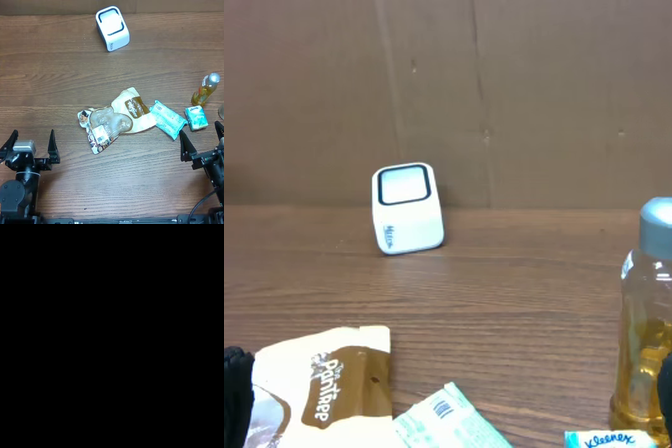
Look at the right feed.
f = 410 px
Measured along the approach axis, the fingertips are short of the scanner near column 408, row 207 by 0.420 m.
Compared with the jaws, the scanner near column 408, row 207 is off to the left.
